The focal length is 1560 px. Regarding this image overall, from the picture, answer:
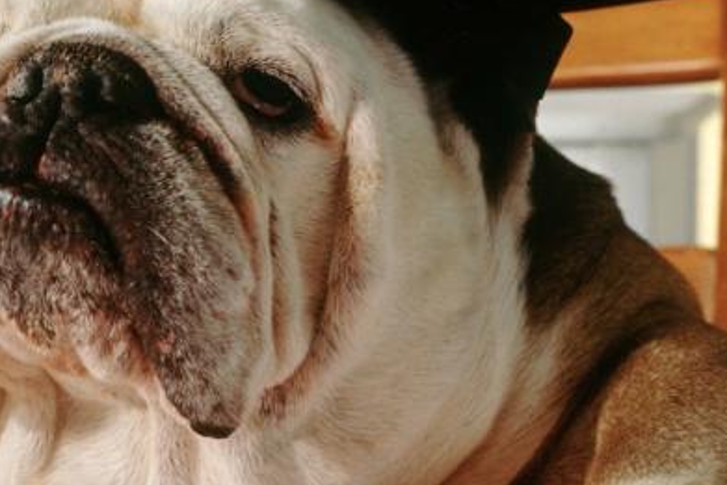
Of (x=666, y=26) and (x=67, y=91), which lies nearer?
(x=67, y=91)

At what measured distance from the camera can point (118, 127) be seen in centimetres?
64

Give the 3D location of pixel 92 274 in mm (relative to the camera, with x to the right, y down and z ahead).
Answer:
(-112, 13, 636)

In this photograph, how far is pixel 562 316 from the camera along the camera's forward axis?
0.81 metres

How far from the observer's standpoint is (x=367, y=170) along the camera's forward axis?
67 cm

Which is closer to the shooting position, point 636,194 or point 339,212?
point 339,212

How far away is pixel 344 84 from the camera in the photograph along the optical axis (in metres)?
0.66

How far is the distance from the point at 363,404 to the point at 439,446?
58 mm

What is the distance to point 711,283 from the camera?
49.3 inches

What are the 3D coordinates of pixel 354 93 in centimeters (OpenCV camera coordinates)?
(0, -6, 67)

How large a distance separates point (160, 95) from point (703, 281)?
694mm

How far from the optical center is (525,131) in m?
0.77

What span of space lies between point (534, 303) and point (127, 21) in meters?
0.26

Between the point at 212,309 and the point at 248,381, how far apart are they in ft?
0.12

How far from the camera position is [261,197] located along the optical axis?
659 millimetres

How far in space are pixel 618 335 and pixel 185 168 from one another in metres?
0.29

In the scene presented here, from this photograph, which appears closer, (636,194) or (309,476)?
(309,476)

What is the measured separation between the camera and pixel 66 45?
25.6 inches

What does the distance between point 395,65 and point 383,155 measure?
0.16 ft

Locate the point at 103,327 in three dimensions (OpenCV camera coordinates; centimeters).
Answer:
(-11, 4, 64)

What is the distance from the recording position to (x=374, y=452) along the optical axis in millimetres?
710
